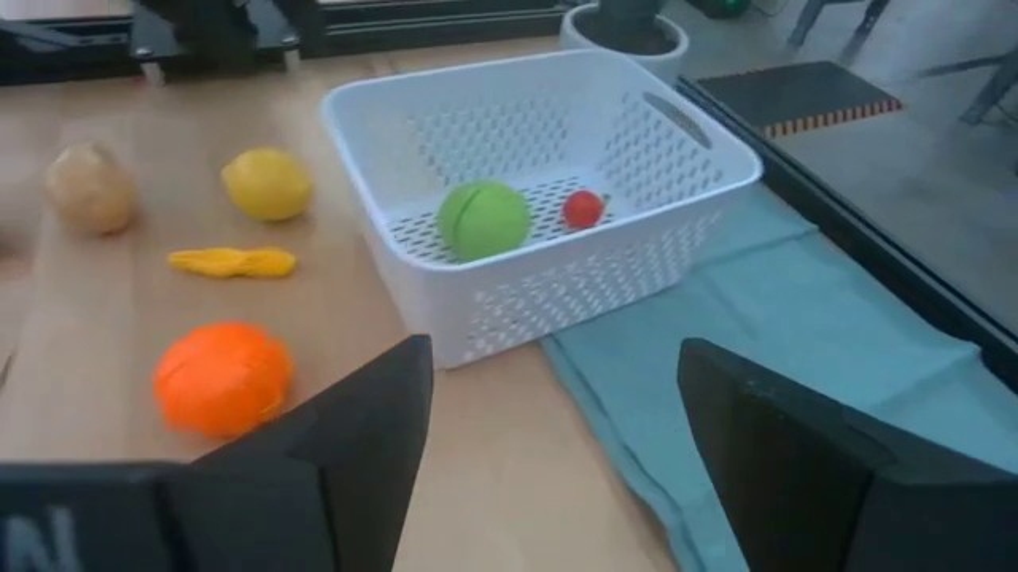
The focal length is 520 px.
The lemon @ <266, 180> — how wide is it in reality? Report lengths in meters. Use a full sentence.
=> To grasp the lemon @ <266, 180>, the gripper must open about 0.044 meters.
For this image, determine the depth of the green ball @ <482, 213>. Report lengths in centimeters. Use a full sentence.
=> The green ball @ <482, 213> lies at roughly 28.6 centimeters from the camera.
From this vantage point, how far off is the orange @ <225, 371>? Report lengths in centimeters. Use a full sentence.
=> The orange @ <225, 371> appears at a camera distance of 21.3 centimeters.
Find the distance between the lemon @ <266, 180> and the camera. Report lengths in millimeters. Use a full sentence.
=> The lemon @ <266, 180> appears at a camera distance of 299 millimeters.
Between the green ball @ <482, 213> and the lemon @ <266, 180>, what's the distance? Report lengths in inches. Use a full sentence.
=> The green ball @ <482, 213> and the lemon @ <266, 180> are 5.1 inches apart.
